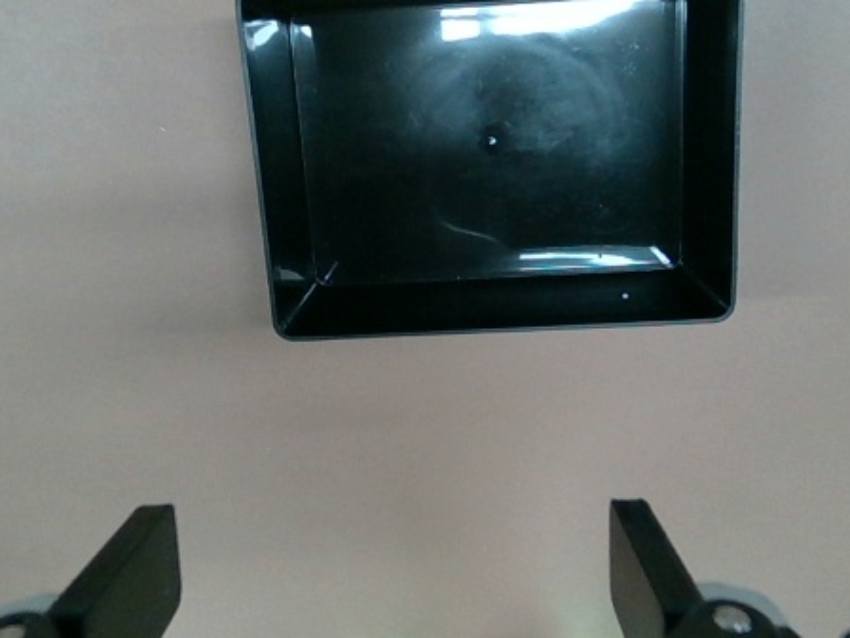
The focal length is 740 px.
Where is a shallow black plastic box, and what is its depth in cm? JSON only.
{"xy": [496, 149], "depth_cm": 58.2}
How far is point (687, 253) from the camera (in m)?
0.58
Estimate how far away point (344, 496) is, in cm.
66.2
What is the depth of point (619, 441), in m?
0.64
